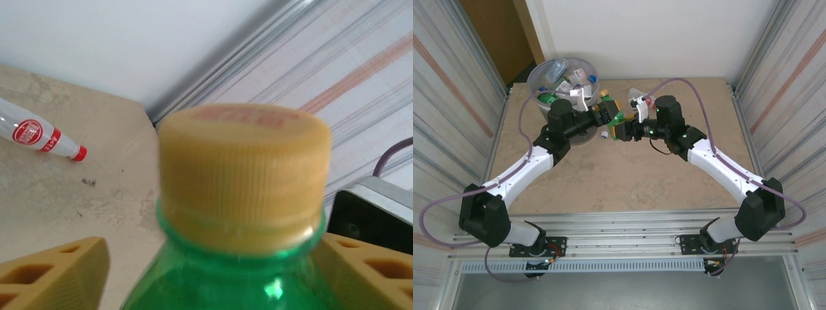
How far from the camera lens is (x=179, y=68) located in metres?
0.785

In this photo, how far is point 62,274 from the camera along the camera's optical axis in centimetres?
6.7

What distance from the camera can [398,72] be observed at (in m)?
0.582

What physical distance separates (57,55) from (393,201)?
2.052 feet

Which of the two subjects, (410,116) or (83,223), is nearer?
(83,223)

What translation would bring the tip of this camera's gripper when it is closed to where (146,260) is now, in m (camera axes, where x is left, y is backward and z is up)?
(0.112, -0.390, -0.173)

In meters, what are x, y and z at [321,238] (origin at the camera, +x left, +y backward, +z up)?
(-0.039, -0.083, -0.028)

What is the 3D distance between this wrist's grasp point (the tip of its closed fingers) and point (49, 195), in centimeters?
40.0

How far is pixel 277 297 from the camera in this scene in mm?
63

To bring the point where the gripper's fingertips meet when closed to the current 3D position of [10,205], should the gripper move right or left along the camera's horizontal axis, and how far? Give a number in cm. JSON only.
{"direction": "left", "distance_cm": 27.3}

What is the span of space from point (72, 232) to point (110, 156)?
210mm

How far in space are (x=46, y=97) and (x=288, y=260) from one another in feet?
1.932

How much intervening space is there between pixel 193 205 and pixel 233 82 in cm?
74.8

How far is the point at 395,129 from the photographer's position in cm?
58.4

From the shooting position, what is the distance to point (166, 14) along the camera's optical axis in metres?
0.588

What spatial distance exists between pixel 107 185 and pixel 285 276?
19.77 inches

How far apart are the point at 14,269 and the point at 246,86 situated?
743 millimetres

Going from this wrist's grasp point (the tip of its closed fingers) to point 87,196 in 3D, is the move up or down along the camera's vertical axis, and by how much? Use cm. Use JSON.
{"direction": "down", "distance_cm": 4.5}

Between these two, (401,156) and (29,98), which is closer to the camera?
(29,98)

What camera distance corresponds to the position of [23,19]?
0.441m

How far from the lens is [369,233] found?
4.50 inches

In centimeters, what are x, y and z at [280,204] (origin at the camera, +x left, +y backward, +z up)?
(-1.8, -6.0, -1.2)

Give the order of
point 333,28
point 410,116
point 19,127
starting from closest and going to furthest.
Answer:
1. point 19,127
2. point 410,116
3. point 333,28

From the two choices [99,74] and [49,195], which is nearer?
[49,195]

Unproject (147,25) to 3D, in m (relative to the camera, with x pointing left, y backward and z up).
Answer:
(0.132, -0.585, 0.299)

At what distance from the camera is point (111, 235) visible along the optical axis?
1.486ft

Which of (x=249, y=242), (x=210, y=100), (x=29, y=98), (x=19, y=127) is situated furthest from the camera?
(x=210, y=100)
